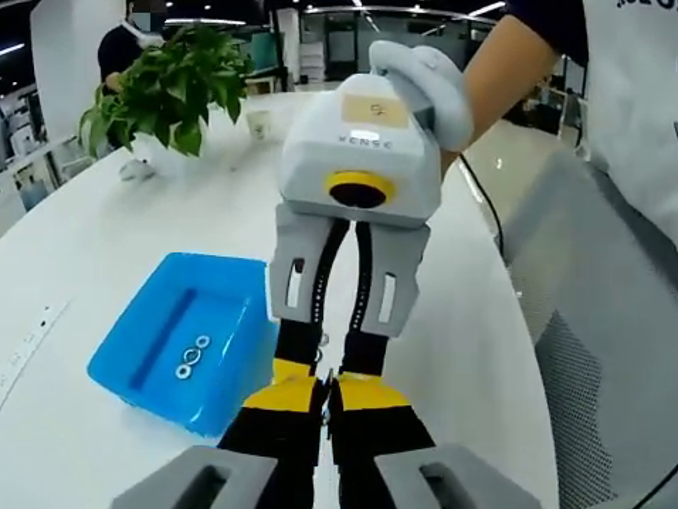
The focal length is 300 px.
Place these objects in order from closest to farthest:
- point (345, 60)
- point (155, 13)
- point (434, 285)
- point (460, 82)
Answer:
point (460, 82) → point (434, 285) → point (155, 13) → point (345, 60)

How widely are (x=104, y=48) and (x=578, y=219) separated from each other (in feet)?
5.626

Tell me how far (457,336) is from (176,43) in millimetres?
696

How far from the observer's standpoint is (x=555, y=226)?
0.964 feet

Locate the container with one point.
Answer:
(204, 325)

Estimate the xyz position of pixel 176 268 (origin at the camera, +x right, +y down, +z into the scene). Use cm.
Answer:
(-17.5, 1.7, 29.0)

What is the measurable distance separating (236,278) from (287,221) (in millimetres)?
157

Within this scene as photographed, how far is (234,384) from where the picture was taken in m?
0.219

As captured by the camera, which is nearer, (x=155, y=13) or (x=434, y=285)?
(x=434, y=285)

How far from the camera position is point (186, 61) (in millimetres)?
414

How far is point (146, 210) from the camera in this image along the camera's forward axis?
0.478 metres

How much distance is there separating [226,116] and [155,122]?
0.756 m

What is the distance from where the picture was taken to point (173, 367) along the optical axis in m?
0.235

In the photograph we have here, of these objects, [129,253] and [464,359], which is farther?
[129,253]

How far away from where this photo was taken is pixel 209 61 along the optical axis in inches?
17.86

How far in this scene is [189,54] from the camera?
0.445 meters

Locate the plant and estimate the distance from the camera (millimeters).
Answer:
(165, 85), 397 millimeters

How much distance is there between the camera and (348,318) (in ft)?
0.957

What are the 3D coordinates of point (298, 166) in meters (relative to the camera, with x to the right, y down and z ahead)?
(-0.015, -0.033, 0.108)
